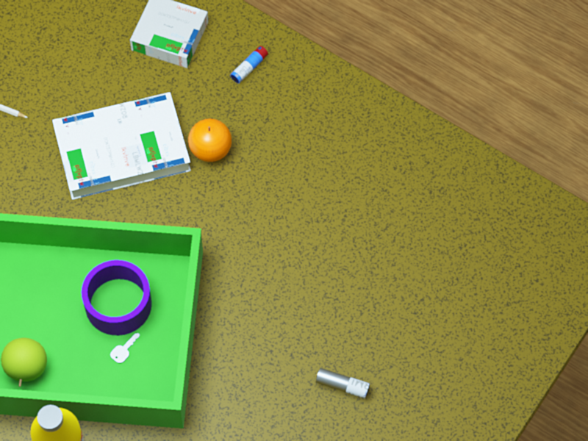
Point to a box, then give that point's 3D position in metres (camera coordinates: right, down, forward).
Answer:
(169, 31), at (-0.184, -0.278, 2.400)

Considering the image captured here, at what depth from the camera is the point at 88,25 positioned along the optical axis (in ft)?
8.00

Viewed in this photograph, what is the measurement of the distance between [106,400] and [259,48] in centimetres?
60.5

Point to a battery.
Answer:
[249, 64]

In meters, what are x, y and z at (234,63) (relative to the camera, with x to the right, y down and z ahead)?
(-0.088, -0.232, 2.412)

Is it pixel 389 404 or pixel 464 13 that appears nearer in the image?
pixel 389 404

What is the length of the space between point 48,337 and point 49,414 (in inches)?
9.74

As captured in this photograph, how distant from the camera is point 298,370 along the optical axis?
2.20 metres

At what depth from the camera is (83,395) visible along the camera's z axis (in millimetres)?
2104

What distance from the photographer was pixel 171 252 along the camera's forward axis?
226.4 centimetres

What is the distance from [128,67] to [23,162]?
0.21 m

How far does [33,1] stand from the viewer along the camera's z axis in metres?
2.46

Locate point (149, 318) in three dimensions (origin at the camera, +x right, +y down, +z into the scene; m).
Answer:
(-0.198, 0.134, 2.230)

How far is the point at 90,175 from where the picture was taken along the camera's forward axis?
229.7 cm

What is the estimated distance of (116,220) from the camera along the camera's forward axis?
2.30 metres

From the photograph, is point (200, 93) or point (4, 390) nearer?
point (4, 390)

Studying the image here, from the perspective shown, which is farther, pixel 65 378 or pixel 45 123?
pixel 45 123

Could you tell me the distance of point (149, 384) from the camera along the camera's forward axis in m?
2.19

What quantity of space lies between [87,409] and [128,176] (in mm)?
355
